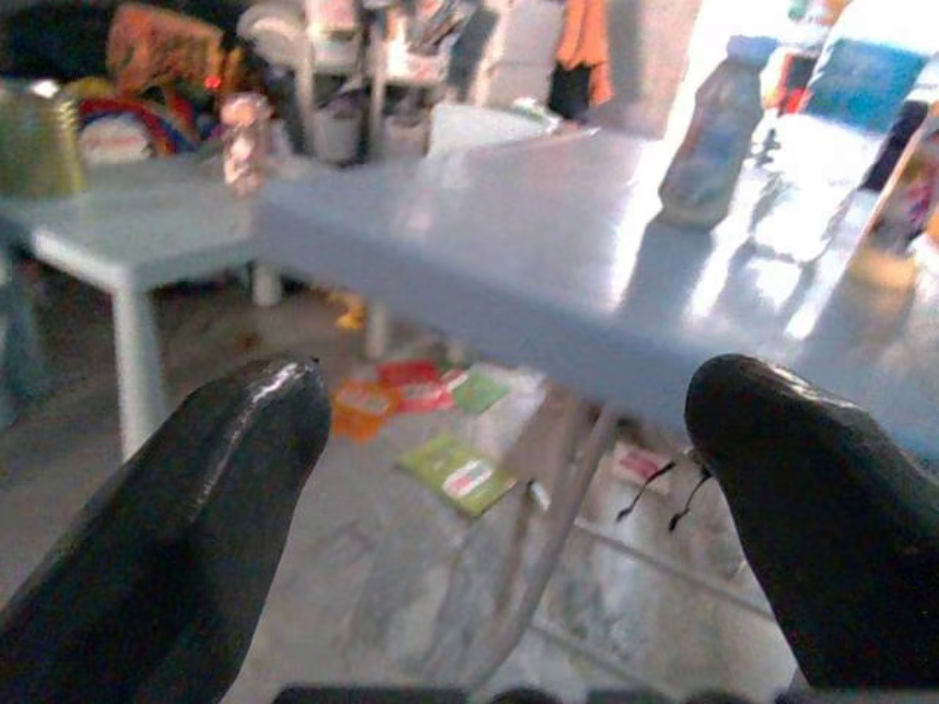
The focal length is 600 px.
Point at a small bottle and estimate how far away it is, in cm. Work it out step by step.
Pixel: (699, 184)
Edges: (691, 120), (750, 141)
Apparent span = sqrt((750 - 691)^2 + (141 - 120)^2) = 63 px
True span ≈ 4.6 cm
Distance = focal length * true span / apparent span = 600 * 4.6 / 63 = 43.8 cm
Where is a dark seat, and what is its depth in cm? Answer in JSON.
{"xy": [181, 575], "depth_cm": 5.9}
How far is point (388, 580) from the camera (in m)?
0.959
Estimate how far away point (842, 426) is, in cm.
7.0
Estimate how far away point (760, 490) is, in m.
0.083
